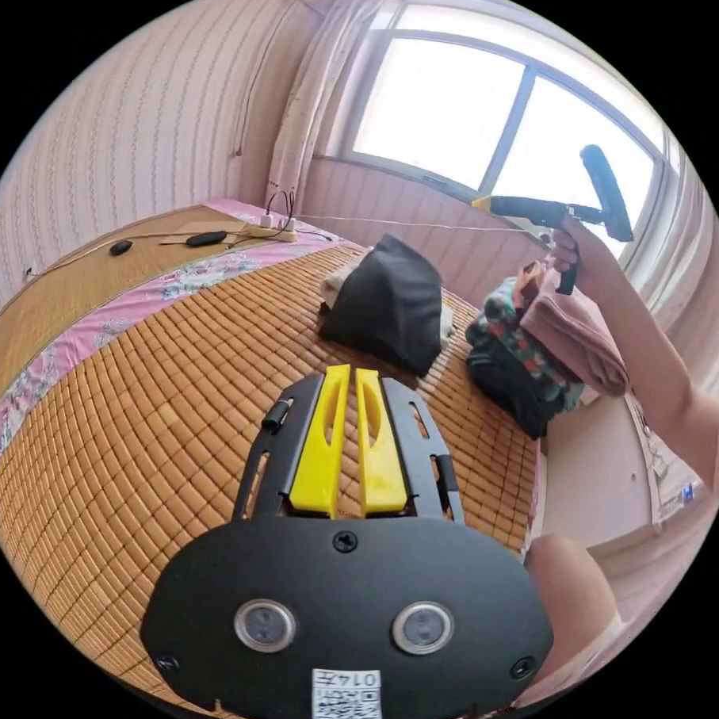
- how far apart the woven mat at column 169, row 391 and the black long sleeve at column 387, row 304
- 41.5 cm
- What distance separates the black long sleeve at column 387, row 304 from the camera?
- 40.1 cm
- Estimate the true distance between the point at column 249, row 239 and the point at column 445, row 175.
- 124.2 cm
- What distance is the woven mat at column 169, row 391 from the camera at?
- 29.2 cm
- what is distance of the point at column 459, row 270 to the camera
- 127.1 cm
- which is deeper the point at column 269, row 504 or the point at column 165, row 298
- the point at column 165, row 298
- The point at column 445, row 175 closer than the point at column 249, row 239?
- no
